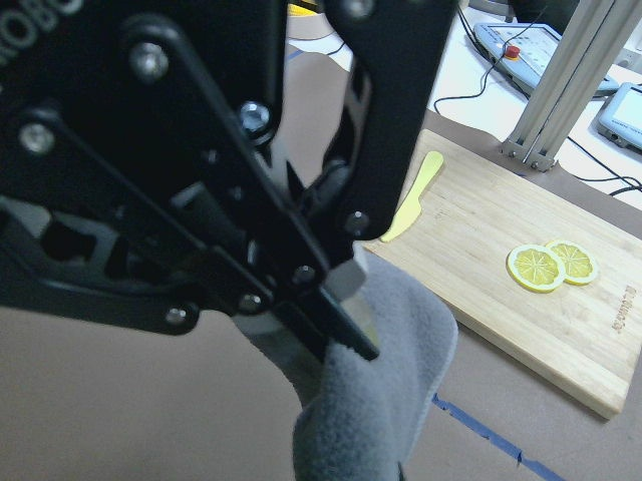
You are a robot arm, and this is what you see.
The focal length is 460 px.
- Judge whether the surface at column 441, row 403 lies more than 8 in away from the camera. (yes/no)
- yes
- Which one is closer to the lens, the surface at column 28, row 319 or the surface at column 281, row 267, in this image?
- For the surface at column 28, row 319 versus the surface at column 281, row 267, closer to the camera is the surface at column 281, row 267.
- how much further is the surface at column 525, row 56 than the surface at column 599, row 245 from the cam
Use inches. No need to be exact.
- The surface at column 525, row 56 is farther from the camera than the surface at column 599, row 245 by 19 in.
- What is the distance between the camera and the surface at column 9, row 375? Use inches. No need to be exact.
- The surface at column 9, row 375 sits 15 in from the camera.
